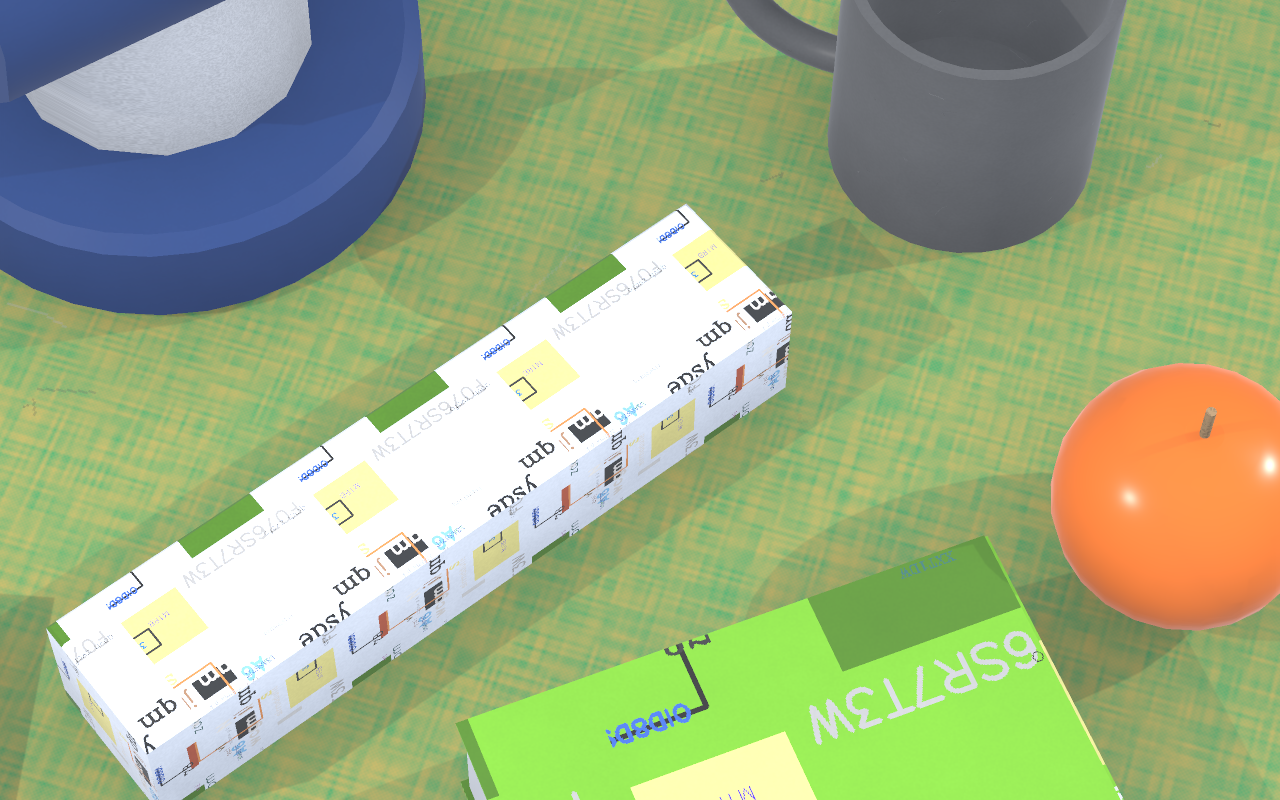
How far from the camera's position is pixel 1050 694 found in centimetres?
77.6

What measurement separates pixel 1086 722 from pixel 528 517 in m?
0.14

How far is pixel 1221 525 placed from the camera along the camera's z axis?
30.56 inches

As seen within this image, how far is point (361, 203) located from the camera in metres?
0.86

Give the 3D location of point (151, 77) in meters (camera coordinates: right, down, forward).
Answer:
(-0.119, -0.079, 0.821)

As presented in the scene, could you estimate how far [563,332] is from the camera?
0.82m

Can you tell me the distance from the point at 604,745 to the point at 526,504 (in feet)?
0.22

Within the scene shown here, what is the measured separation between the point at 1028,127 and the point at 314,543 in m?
0.20

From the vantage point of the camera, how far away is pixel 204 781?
793mm

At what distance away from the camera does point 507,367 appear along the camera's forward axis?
2.675 feet

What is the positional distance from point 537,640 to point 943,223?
0.15 metres

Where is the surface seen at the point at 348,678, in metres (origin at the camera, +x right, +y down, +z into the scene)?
(-0.070, 0.067, 0.805)

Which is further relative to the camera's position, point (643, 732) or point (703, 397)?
point (703, 397)

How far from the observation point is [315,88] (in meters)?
0.86

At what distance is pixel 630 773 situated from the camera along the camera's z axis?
76.5cm

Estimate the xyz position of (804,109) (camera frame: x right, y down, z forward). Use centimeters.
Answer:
(4.4, -7.8, 90.2)

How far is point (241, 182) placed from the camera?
84.5 cm

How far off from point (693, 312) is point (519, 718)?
0.12m

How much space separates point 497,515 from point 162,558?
0.08 m
